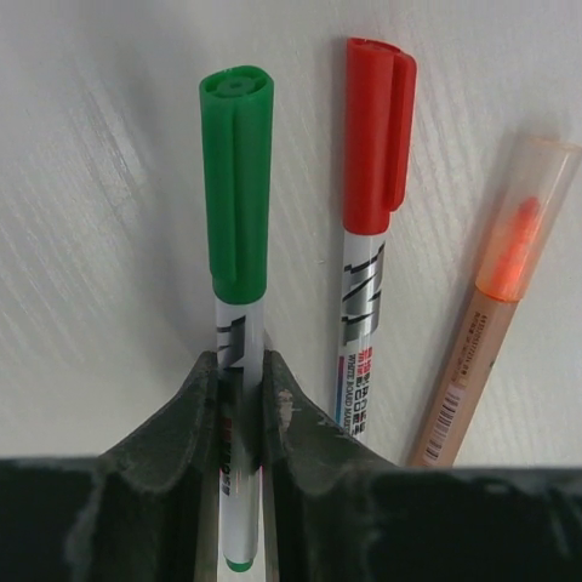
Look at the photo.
Which direction, right or left from the camera's perspective, does the green cap located at (235, 91) travel if someone pushes it directly away from the red pen located at (378, 67)?
Left
If the camera photo were rotated 360 degrees, which side of the green cap located at (235, 91) would the red pen located at (378, 67) appear on: left or right?
Right
